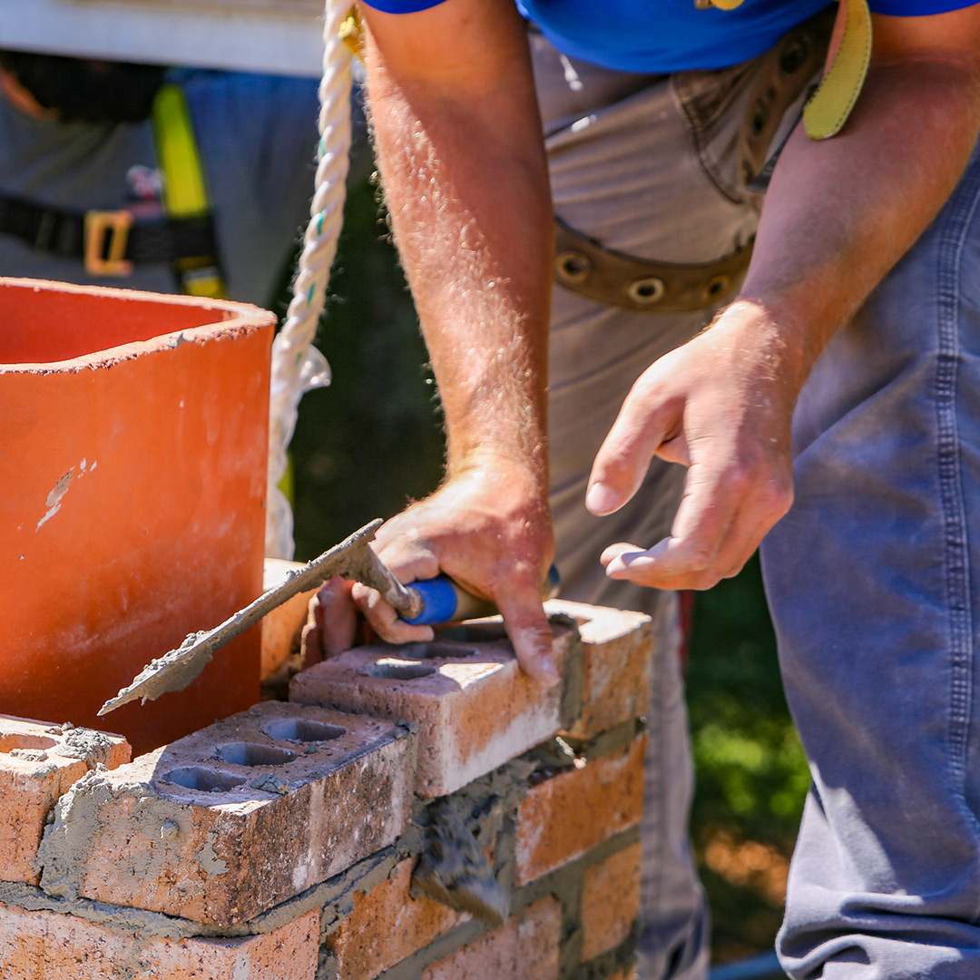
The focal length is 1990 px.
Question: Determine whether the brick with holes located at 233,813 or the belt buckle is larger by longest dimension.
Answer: the brick with holes

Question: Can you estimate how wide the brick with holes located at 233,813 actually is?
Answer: 9.8 centimeters

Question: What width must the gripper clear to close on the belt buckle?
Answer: 4.4 centimeters

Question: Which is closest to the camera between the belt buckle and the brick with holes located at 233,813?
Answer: the brick with holes

